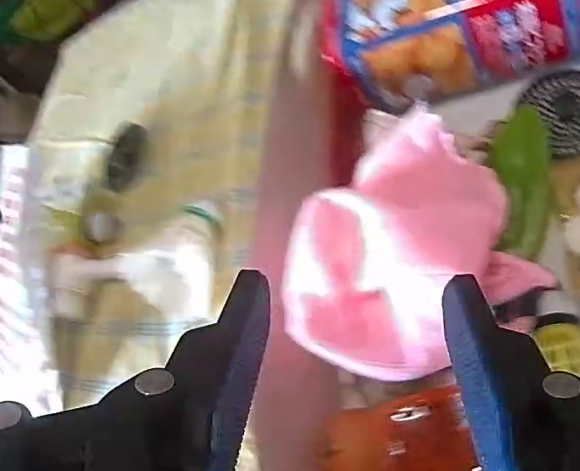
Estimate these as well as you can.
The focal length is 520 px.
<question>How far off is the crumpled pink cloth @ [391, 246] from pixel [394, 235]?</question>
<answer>0.5 centimetres</answer>
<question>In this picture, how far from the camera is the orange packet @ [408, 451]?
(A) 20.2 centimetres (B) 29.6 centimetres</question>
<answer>A</answer>
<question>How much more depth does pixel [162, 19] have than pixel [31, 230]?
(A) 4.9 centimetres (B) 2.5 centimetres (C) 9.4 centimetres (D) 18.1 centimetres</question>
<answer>D</answer>
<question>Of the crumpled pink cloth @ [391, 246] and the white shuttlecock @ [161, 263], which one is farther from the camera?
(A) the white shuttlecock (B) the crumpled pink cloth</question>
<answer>A</answer>
